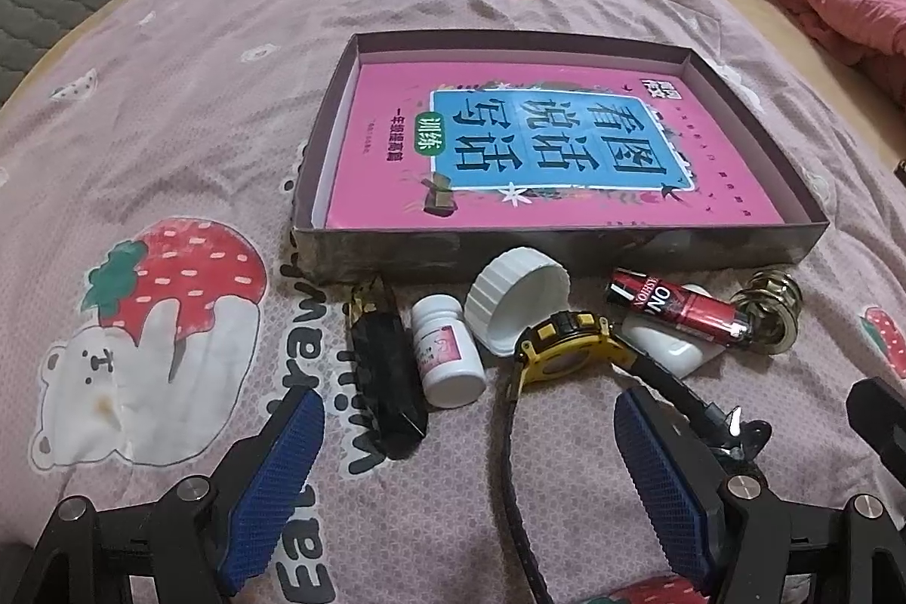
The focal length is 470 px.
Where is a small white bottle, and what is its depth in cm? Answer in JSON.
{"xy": [449, 363], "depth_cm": 18.8}
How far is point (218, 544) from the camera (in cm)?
6.0
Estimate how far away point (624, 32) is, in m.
0.44
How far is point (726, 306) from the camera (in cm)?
21.1
